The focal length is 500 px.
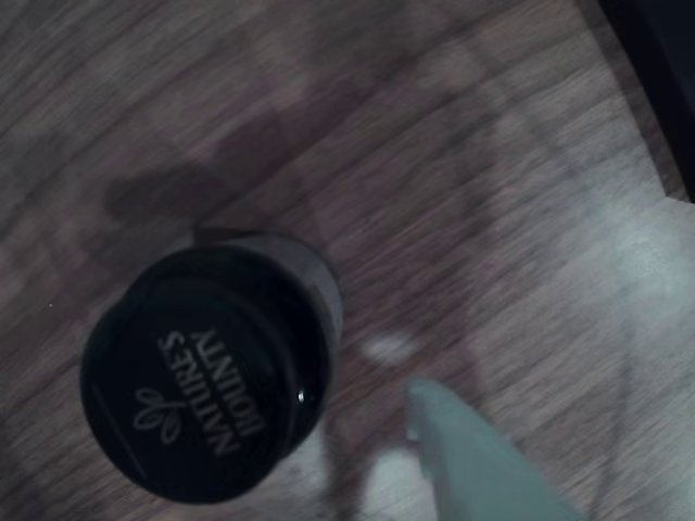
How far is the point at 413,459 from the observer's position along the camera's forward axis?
17.7 cm

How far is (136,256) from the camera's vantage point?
0.561 ft

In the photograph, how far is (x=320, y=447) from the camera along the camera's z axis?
176 millimetres

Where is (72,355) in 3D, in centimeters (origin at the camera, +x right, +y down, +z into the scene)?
(-10.8, 4.5, 17.5)

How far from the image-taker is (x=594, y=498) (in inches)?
6.88

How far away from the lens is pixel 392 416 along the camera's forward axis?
17.5 centimetres

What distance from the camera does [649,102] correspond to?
16.1 cm

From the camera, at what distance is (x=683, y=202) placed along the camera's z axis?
0.539ft

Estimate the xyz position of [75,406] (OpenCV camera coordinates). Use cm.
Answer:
(-11.1, 6.8, 17.7)

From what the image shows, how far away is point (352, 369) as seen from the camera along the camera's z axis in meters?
0.17

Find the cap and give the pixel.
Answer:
[207,375]
